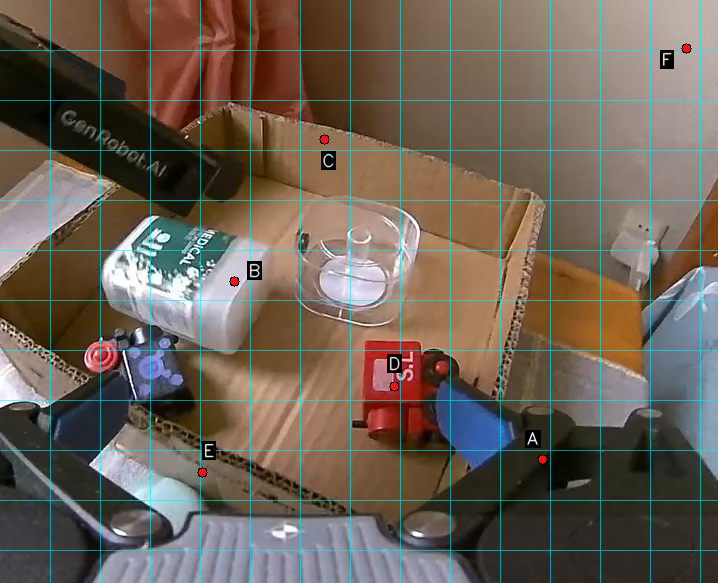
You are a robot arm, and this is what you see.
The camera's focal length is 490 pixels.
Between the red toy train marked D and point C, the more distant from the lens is point C.
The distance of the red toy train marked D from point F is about 0.74 m.
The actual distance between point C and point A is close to 0.32 m.
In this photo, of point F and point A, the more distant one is point F.
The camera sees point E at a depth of 0.20 m.
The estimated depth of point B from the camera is 0.26 m.
